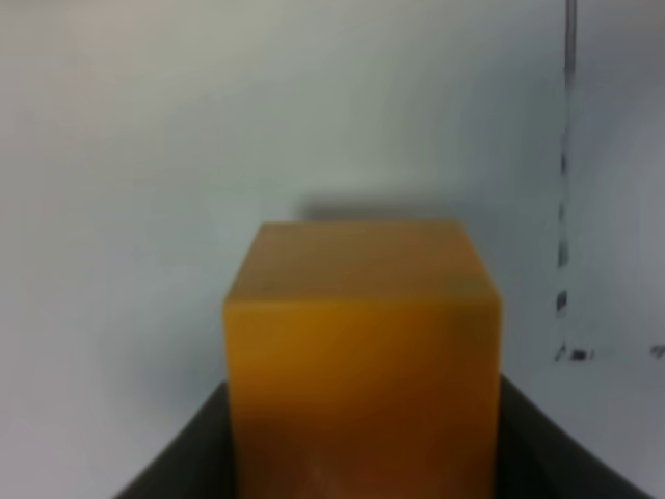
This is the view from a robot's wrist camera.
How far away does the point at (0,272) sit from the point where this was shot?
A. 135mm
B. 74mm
A. 135mm

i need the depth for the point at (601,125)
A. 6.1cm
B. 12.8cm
B. 12.8cm

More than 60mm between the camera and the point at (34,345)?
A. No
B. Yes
B. Yes

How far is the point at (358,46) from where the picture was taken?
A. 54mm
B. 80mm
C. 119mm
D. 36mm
C. 119mm

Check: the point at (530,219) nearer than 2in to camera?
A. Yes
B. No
B. No

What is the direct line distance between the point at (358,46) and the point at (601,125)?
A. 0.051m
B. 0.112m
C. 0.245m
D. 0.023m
A. 0.051m

